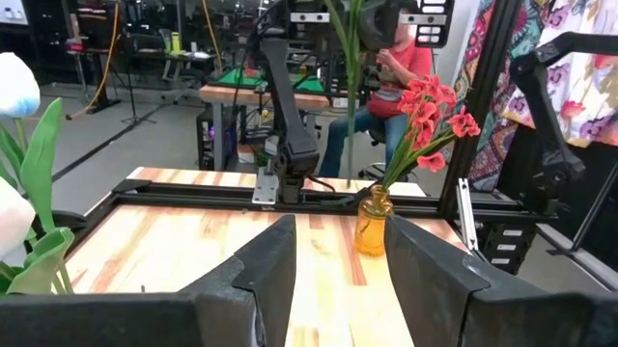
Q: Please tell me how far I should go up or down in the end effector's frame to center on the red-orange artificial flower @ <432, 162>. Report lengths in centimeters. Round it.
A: For the arm to point straight at the red-orange artificial flower @ <432, 162>, its up/down shift in gripper coordinates is 8 cm down.
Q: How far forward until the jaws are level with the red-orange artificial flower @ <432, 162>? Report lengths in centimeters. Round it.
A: The red-orange artificial flower @ <432, 162> is 33 cm ahead.
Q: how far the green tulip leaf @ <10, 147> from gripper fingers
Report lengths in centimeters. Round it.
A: Roughly 27 cm.
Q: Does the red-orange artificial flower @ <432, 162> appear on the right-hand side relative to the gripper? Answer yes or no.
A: yes
